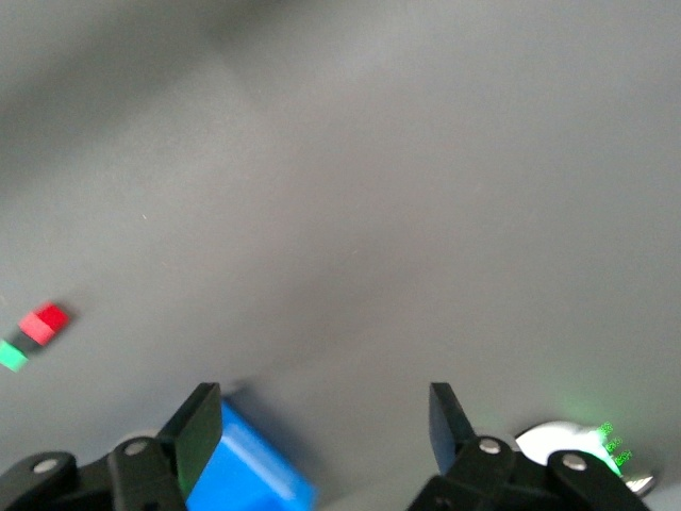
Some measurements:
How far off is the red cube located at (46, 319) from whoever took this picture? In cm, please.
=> Approximately 59.7 centimeters
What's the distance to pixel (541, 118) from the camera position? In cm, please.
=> Approximately 52.2 centimeters
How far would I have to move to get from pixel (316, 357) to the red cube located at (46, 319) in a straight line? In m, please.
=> Approximately 0.401 meters
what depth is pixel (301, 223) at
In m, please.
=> Approximately 0.566 meters
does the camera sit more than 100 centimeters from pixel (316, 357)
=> No
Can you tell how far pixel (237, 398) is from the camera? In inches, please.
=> Approximately 26.3 inches
